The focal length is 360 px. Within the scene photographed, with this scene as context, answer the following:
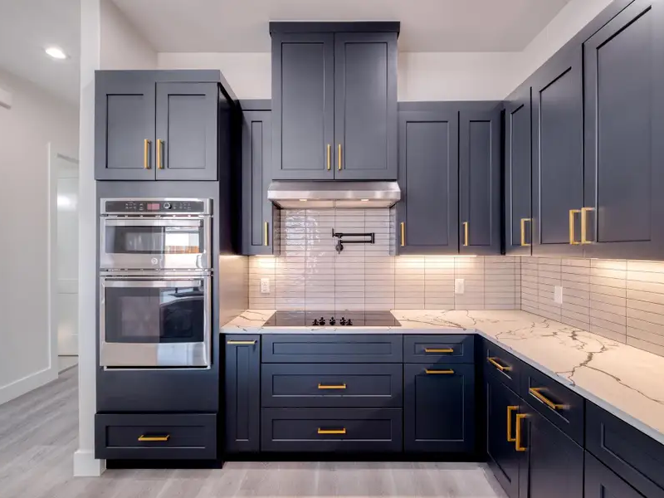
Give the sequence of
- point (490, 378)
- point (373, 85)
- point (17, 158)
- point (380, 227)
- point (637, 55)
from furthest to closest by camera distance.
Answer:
point (17, 158)
point (380, 227)
point (373, 85)
point (490, 378)
point (637, 55)

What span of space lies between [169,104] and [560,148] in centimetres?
214

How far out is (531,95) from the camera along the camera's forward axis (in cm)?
204

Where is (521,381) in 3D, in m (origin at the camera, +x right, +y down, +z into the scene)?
(0.88, 0.61, 1.68)

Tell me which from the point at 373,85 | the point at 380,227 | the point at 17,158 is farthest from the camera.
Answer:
the point at 17,158

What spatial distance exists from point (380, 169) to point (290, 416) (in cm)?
167

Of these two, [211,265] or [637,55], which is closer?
[637,55]

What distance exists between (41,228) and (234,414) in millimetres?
2922

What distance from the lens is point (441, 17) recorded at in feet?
7.78

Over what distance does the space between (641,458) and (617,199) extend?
0.90 m

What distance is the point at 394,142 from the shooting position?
243 centimetres

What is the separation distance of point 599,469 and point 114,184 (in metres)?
2.61

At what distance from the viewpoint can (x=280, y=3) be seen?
89.3 inches

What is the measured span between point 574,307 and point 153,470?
2733mm

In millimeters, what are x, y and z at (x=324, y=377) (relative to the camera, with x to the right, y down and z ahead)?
(-42, 787, 2235)

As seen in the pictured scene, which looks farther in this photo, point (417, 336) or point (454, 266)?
point (454, 266)

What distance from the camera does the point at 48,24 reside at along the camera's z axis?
254cm

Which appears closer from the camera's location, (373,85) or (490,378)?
(490,378)

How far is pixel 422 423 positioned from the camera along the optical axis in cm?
221

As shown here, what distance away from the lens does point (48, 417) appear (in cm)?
294

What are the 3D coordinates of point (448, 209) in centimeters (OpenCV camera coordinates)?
(80, -27, 250)

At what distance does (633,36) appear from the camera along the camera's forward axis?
1315mm

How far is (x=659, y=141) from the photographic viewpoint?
1199mm
